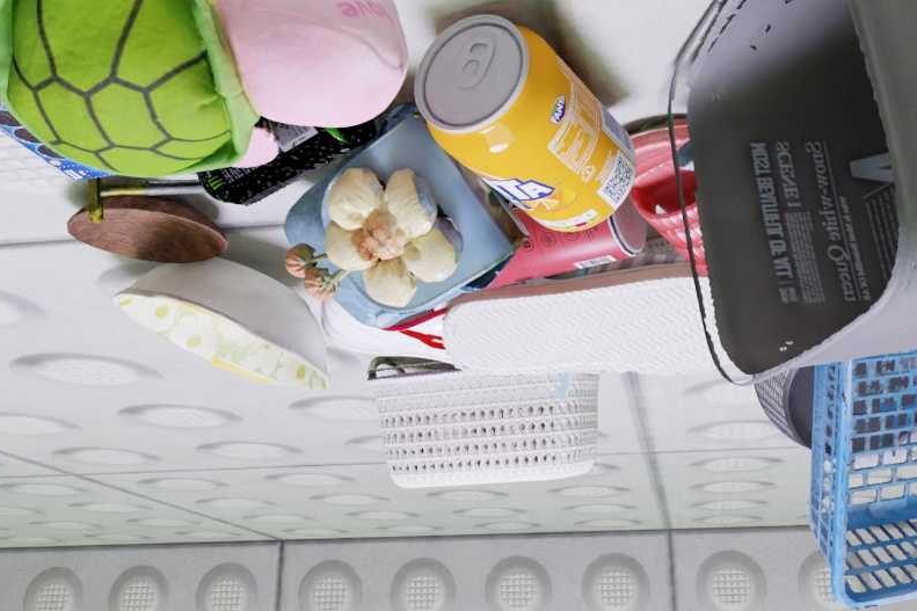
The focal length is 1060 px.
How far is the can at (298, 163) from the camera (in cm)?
63.8
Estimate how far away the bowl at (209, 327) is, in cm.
89.6
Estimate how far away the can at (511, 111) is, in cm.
60.5
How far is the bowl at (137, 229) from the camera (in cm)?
79.1
